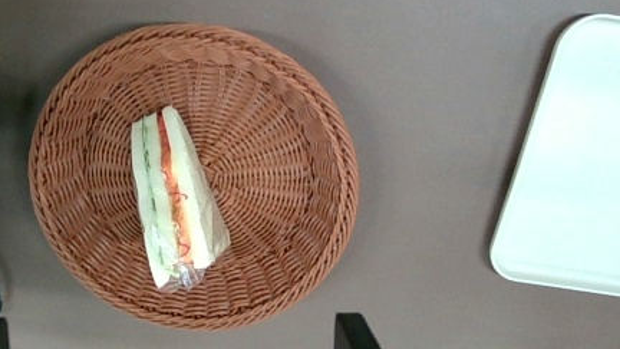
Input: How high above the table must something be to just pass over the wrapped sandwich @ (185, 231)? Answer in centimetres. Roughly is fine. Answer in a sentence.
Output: It reaches 13cm.
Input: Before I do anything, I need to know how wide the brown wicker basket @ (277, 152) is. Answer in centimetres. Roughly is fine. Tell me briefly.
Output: Approximately 29cm.
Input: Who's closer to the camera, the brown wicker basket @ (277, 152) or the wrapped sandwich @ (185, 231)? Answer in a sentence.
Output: The wrapped sandwich is closest.
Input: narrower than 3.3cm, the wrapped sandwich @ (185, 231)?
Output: Nope.
